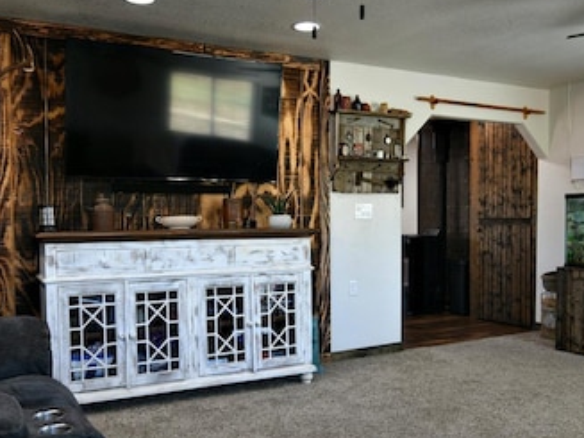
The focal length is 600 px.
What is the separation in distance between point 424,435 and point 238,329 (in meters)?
1.49

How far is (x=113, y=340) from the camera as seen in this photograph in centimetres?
374

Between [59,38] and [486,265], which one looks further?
[486,265]

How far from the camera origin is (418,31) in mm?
4176

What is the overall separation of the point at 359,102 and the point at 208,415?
2.79 metres

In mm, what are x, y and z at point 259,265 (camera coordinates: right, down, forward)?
(-228, 333, 4232)

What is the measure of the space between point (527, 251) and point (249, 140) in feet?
11.8

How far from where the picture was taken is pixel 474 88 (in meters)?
5.70

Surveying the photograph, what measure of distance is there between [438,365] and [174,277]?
2251mm

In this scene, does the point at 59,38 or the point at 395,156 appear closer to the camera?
the point at 59,38

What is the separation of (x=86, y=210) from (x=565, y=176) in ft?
15.0

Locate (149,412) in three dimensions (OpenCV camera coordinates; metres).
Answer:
(-0.88, 1.20, 3.67)

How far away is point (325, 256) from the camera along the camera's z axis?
496cm

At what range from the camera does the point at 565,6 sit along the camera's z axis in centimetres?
367

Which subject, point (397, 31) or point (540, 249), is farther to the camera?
point (540, 249)

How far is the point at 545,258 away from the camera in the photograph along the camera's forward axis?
243 inches

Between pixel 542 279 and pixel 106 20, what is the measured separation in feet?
15.7

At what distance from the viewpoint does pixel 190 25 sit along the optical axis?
162 inches

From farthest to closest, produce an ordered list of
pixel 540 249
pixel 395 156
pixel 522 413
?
1. pixel 540 249
2. pixel 395 156
3. pixel 522 413

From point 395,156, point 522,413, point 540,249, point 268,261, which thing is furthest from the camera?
point 540,249

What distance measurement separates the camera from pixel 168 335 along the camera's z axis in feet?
12.8

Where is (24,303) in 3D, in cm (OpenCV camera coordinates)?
(-177, 56, 394)

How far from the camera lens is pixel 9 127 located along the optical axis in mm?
3921
